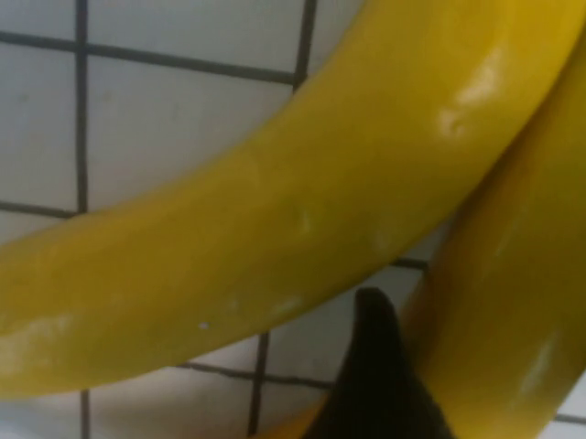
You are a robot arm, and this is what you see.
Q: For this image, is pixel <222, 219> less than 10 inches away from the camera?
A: yes
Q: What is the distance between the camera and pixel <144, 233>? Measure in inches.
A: That's 4.4 inches.
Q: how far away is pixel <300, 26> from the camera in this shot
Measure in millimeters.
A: Estimated at 121 millimeters.
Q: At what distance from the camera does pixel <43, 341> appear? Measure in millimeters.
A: The depth is 114 millimeters.
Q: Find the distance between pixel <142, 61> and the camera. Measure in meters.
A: The depth is 0.125 meters.
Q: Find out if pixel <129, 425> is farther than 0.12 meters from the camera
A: yes
